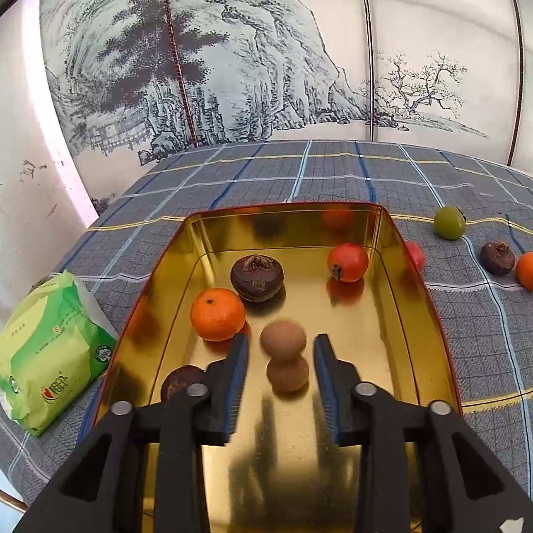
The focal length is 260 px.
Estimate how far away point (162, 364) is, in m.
0.164
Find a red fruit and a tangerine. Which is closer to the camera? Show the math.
Red fruit: at (348, 261), depth ≈ 18.9 cm
Tangerine: at (216, 311), depth ≈ 16.3 cm
Compare the depths: 16.3 < 18.9
Closer: tangerine
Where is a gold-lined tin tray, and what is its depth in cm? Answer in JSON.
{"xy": [281, 476], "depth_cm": 11.0}
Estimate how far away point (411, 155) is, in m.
0.435
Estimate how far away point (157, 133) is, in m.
0.597
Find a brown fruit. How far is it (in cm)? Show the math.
Location: (283, 339)
Endpoints: (268, 324), (298, 355)
Size in pixels = sqrt((298 - 268)^2 + (355 - 324)^2) = 43 px
True size ≈ 2.6 cm
Distance from the camera = focal length * true size / size in pixels = 260 * 2.6 / 43 = 15.7 cm
